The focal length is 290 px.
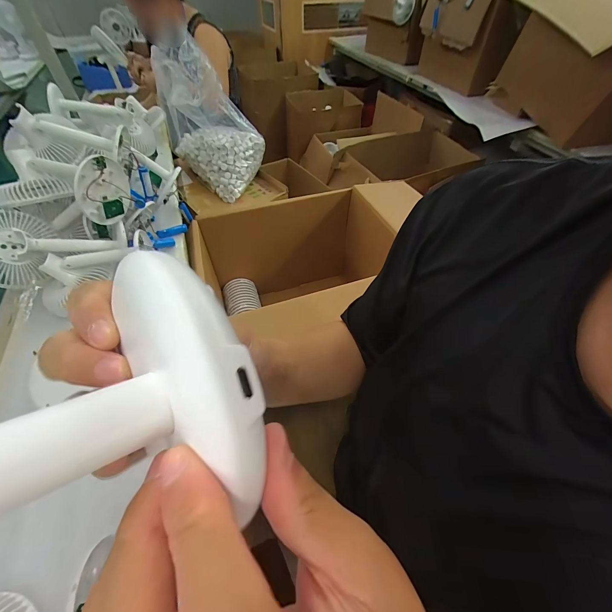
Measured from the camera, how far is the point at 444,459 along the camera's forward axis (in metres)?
0.217

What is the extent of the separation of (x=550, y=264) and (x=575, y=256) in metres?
0.012

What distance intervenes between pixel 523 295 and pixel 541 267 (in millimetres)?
19

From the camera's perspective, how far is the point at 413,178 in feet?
3.996

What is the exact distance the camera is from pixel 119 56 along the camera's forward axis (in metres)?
1.174

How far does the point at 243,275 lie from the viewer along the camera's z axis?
3.244 ft

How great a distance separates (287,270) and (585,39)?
0.962 meters

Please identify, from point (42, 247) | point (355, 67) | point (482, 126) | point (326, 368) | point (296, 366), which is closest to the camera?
point (296, 366)

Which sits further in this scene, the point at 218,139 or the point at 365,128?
the point at 365,128

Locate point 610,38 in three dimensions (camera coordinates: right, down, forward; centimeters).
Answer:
(72.4, -63.5, 68.4)

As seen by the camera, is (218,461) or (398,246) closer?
(218,461)

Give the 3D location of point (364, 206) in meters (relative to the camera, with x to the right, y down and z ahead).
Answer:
(0.188, -0.320, 0.929)

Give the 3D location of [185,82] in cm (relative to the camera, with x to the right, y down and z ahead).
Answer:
(-34.2, -63.6, 81.9)

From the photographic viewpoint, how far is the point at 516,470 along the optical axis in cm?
17.2

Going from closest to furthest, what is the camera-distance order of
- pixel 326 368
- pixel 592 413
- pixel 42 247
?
pixel 592 413 → pixel 326 368 → pixel 42 247

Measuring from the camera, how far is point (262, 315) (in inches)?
21.64

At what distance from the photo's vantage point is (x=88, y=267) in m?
0.508

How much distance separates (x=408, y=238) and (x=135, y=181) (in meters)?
0.665

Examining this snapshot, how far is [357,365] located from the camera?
13.39 inches

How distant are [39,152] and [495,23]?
150.7cm

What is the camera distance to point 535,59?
1.064 metres

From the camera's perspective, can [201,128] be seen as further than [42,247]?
Yes

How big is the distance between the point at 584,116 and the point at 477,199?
3.460 ft
